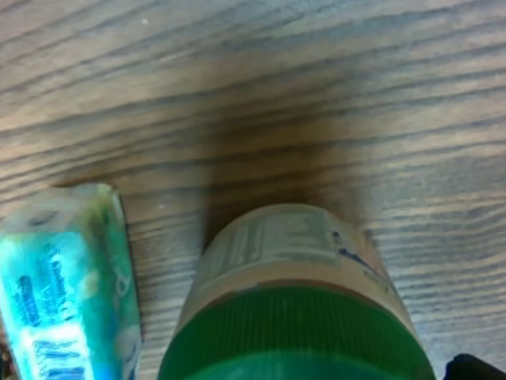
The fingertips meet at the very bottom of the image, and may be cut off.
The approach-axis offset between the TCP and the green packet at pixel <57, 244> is 3 centimeters.
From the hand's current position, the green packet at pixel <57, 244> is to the left.
